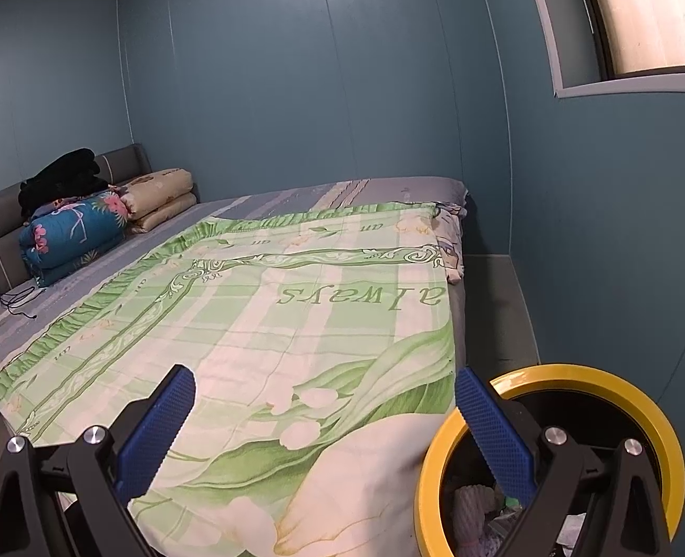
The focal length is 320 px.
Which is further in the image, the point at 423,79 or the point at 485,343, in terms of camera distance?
the point at 423,79

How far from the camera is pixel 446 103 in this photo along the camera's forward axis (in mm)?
1438

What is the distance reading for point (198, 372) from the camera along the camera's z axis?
49.1 cm

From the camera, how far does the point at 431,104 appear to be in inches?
57.88

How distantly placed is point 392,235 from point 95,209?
151.2 centimetres

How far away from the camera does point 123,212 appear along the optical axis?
147.7cm

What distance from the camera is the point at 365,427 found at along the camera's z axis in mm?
352

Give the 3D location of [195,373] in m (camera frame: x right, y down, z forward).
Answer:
(-0.245, 0.161, 0.486)

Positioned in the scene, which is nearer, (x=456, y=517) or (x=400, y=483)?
(x=456, y=517)

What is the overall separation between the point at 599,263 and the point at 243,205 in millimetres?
1673

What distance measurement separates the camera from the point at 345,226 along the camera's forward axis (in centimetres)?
97.4

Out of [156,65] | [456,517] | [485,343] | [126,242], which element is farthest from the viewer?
[156,65]

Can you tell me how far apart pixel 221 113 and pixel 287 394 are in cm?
201.6

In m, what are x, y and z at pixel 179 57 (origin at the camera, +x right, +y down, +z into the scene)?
(-1.141, -1.585, 1.688)

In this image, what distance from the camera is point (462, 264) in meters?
0.78

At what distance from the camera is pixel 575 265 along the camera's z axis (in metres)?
0.69

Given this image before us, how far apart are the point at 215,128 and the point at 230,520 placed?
220.7cm

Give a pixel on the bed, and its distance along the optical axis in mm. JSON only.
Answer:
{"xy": [63, 296], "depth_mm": 952}
